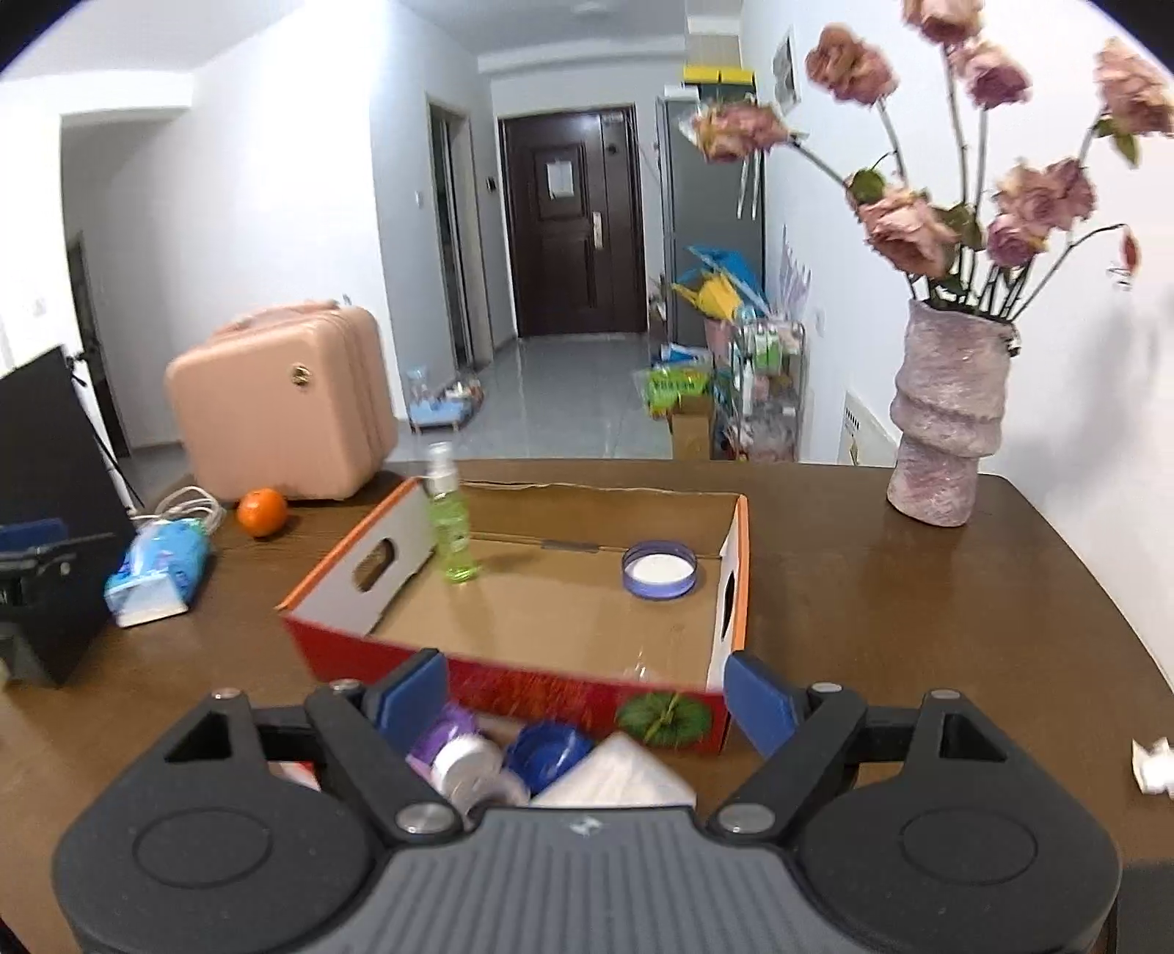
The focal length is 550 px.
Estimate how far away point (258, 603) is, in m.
0.488
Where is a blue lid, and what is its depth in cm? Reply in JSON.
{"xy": [547, 748], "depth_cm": 31.9}
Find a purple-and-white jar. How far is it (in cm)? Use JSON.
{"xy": [459, 756], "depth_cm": 29.3}
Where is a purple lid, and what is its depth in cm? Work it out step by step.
Pixel: (658, 569)
Endpoints: (621, 570), (697, 570)
Apparent size = 697 − 621 = 76 px
Actual size ≈ 6.9 cm
Distance from the camera = focal length × actual size / apparent size = 550 × 6.9 / 76 = 49.9 cm
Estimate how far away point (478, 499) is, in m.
0.530
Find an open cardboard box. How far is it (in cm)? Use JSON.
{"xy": [322, 595], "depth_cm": 40.3}
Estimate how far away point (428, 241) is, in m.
2.971
